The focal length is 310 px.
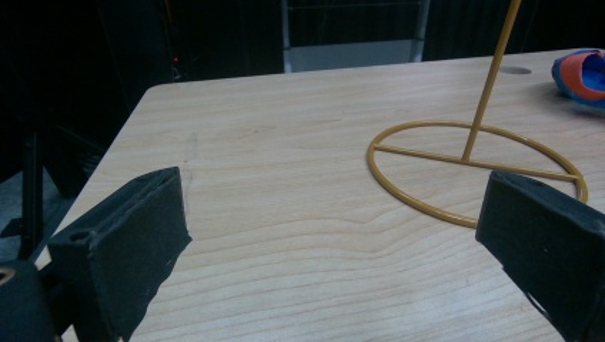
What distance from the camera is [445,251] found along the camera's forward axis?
0.586 ft

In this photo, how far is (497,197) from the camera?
0.084m

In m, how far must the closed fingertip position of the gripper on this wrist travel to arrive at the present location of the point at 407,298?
0.082

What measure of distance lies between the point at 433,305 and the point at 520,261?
85 mm

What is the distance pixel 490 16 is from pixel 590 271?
8.882 ft

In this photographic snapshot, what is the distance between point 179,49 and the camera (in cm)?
176.1

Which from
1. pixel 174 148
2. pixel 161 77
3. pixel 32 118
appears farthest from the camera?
pixel 161 77

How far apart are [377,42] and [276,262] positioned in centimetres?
178.8

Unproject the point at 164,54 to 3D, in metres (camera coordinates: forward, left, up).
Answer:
(1.227, 0.549, 0.465)

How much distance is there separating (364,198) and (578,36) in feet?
5.128

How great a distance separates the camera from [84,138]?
1.170 metres

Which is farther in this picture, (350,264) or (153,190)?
(350,264)

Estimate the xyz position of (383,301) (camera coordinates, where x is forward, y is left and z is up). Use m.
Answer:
(0.153, -0.040, -0.065)

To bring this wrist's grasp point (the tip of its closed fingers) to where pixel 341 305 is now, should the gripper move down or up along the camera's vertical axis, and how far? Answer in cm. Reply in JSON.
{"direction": "down", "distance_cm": 5.9}

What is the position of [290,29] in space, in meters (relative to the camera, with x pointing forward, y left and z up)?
(1.631, 0.065, 0.752)

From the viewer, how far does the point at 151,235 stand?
7.2cm

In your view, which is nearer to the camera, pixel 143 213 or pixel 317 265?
pixel 143 213

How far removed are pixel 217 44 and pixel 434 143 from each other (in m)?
1.611

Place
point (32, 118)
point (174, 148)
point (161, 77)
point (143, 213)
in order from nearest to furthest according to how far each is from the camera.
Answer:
1. point (143, 213)
2. point (174, 148)
3. point (32, 118)
4. point (161, 77)

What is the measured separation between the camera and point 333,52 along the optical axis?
170.8 cm

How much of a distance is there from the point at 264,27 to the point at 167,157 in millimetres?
1452

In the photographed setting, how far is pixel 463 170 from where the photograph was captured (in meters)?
0.250

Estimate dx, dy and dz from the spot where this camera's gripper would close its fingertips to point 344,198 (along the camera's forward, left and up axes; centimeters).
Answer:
(11.0, -2.1, -1.2)

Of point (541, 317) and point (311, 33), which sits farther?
point (311, 33)

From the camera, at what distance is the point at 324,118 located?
34.4cm

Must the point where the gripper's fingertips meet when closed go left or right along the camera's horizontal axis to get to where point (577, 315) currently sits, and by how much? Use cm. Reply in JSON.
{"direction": "right", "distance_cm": 4.6}

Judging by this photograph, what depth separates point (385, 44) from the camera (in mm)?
1735
